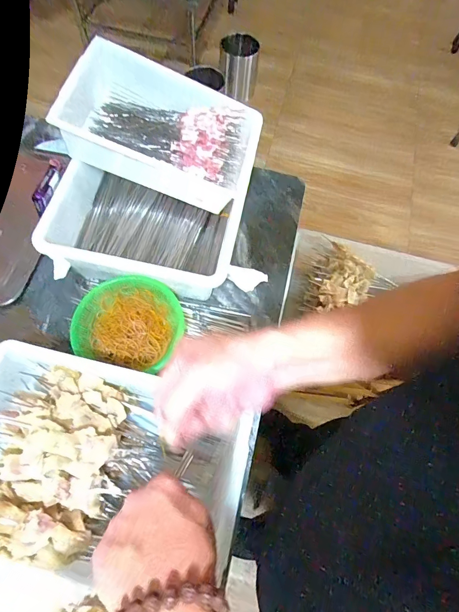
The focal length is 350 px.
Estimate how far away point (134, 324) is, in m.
0.620
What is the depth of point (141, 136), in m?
0.628
